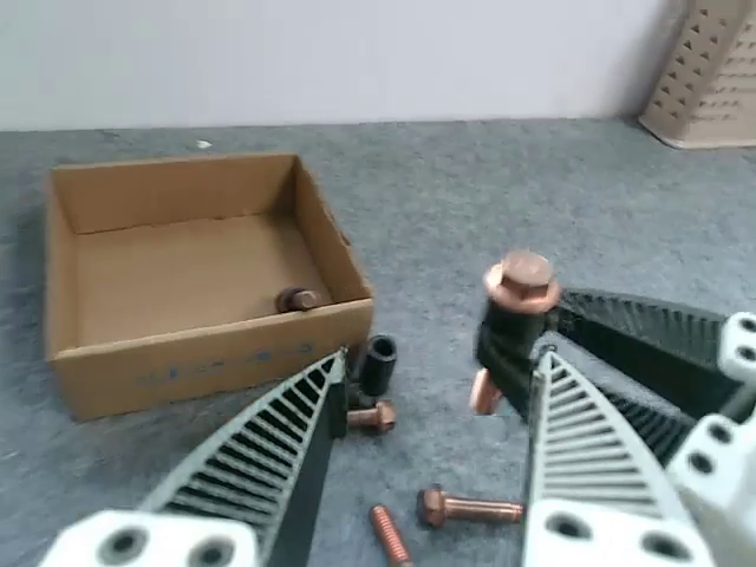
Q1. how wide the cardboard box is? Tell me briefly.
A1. Around 155mm across.

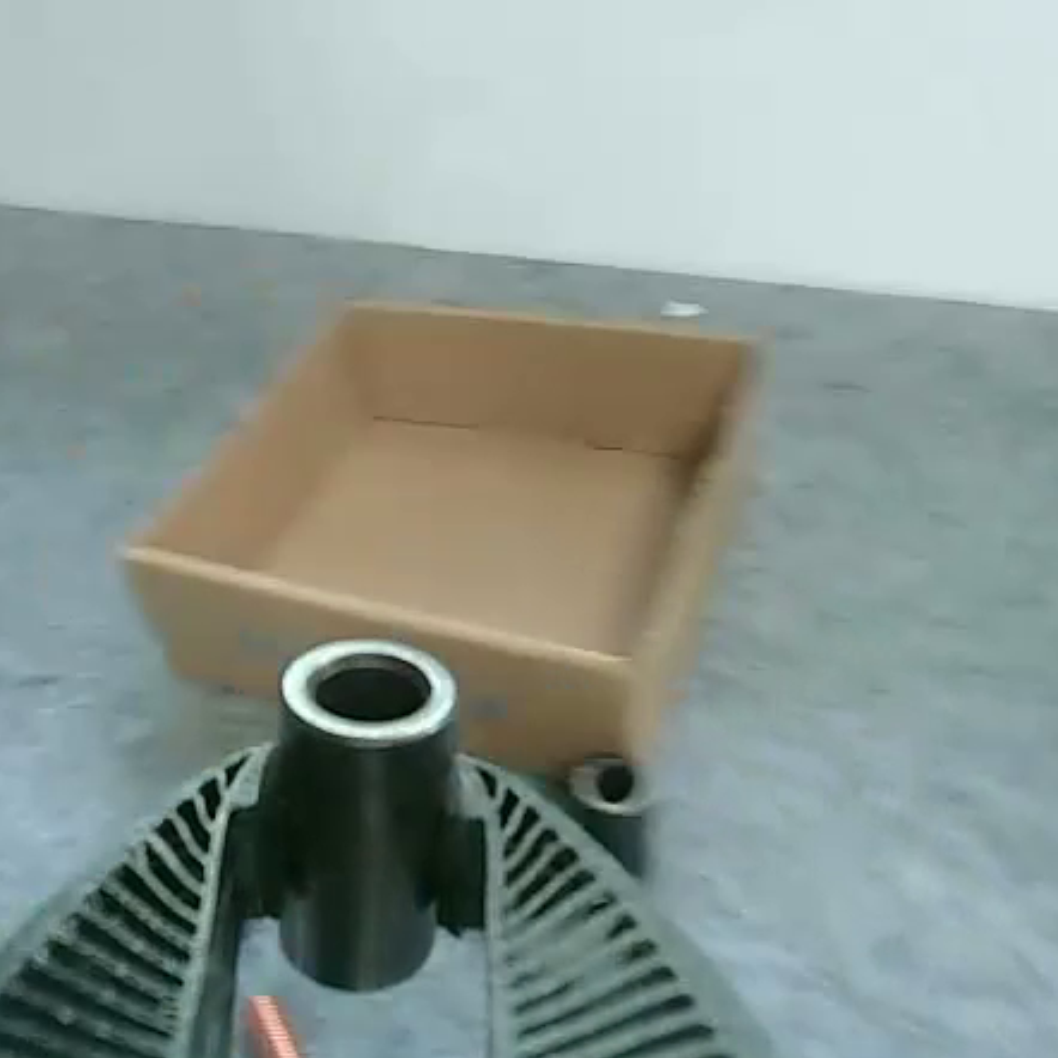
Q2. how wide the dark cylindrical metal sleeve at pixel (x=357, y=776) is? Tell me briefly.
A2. Around 19mm across.

